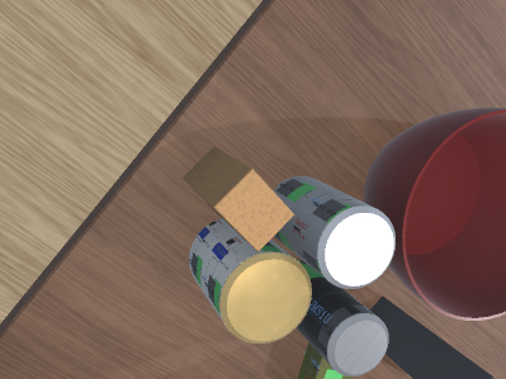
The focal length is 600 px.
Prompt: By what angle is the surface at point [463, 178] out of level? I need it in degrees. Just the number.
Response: 0

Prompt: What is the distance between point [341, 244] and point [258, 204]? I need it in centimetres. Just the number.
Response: 7

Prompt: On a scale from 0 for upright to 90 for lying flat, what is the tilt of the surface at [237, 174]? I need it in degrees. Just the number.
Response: 1

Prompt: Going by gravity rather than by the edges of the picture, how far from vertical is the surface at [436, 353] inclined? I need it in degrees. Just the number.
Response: 0

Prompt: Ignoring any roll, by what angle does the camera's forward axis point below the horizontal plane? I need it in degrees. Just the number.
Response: 67

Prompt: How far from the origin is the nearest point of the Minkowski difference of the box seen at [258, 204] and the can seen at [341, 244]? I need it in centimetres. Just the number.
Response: 2

